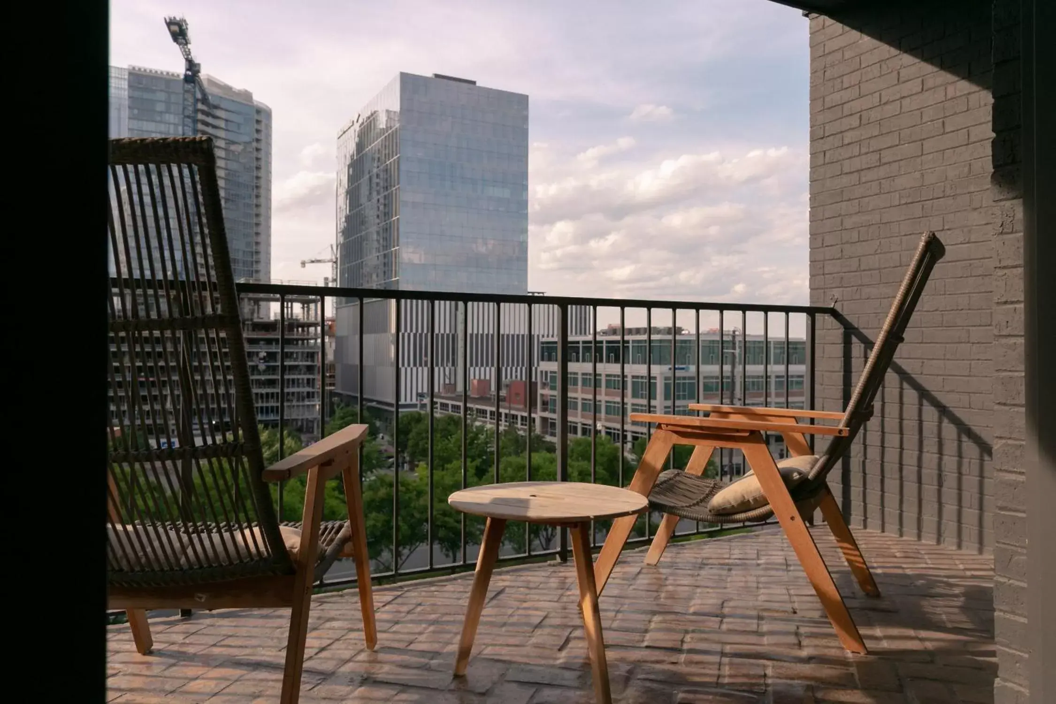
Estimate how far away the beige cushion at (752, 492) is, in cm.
228.9
